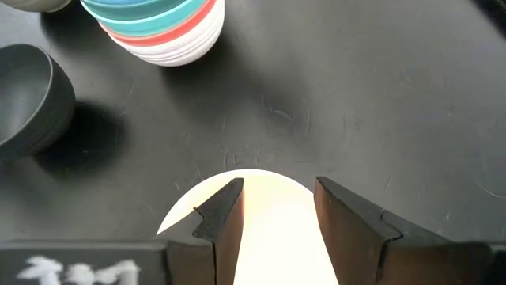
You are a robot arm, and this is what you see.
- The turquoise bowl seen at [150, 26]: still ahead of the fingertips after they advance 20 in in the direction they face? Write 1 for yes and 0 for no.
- 0
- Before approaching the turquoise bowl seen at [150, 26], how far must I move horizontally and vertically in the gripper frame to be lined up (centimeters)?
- left by 11.3 cm; up by 7.7 cm
